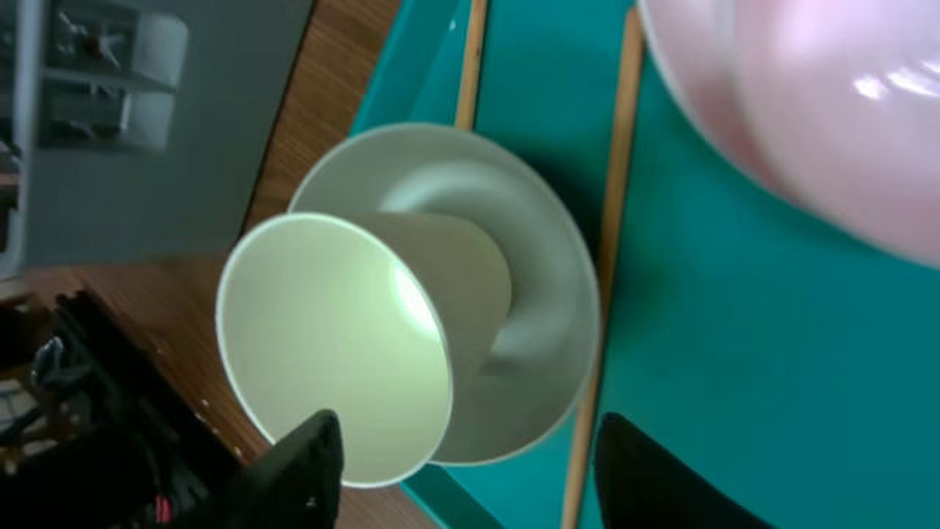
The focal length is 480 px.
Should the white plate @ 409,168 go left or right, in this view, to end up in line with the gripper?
right
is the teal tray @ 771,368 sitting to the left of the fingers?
nope
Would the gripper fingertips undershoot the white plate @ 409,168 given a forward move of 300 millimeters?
nope
